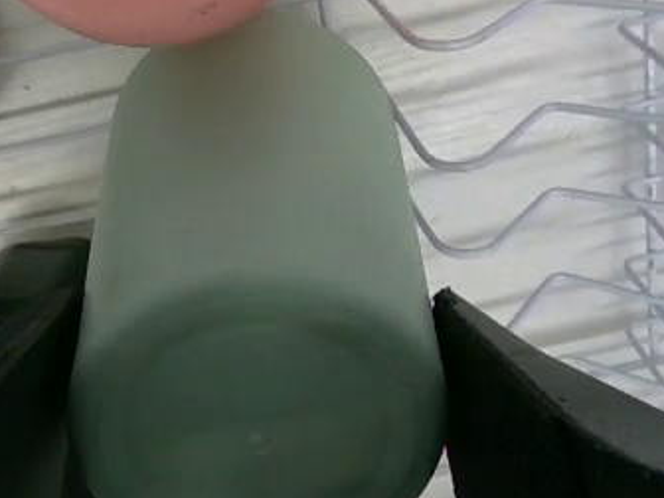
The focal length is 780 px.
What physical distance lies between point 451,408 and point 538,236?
0.198m

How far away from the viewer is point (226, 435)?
121mm

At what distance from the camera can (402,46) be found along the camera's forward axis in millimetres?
284

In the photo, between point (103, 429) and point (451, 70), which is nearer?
point (103, 429)

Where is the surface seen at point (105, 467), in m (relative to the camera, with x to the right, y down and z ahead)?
(-0.035, 0.034, 0.121)

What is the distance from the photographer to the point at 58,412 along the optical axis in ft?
0.429

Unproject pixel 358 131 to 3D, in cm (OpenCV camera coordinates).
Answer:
(0.5, -2.4, 15.6)

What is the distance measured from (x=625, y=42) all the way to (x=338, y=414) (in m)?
0.230

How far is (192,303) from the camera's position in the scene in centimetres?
11.3

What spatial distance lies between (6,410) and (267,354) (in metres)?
0.038

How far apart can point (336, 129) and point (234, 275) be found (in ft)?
0.161

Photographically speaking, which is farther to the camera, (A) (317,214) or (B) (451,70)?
(B) (451,70)

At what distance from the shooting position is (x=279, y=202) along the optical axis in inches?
5.07

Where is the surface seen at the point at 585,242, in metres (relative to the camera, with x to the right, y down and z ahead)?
(0.103, -0.003, 0.327)

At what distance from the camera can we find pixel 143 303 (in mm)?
115

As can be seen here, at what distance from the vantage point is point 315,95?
6.25 inches

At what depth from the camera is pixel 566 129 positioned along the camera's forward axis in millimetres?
306

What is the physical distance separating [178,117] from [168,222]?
1.34 inches

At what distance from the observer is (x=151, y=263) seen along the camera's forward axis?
121 mm

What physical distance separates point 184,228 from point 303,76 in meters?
0.054

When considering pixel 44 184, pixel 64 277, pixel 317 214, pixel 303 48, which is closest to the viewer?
pixel 317 214

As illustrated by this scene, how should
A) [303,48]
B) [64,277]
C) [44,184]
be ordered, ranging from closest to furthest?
[303,48] < [64,277] < [44,184]
